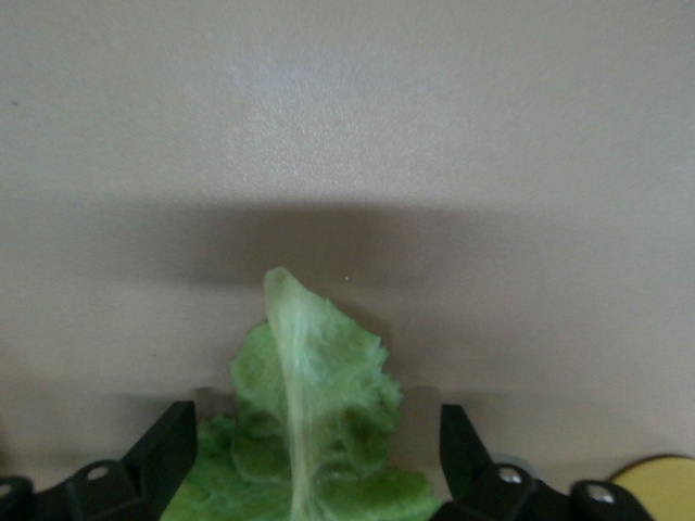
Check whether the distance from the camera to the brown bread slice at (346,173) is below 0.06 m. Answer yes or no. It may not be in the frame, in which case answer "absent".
absent
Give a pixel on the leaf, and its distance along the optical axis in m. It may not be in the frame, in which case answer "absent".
(310,424), 0.135 m
